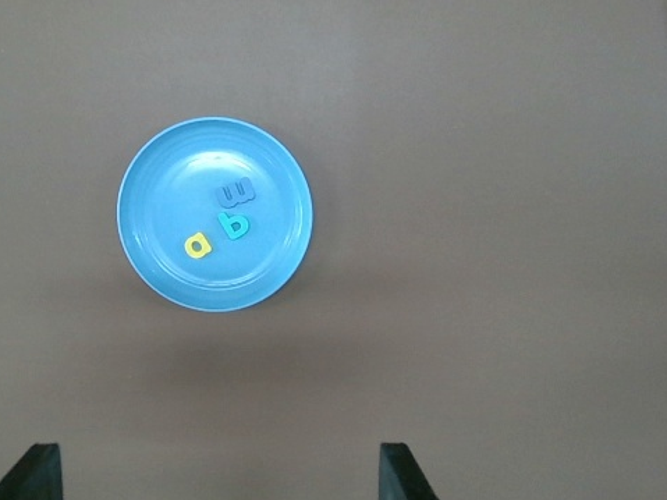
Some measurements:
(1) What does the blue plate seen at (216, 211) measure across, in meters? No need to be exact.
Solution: 0.20 m
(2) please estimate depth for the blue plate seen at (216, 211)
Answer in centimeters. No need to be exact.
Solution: 56 cm
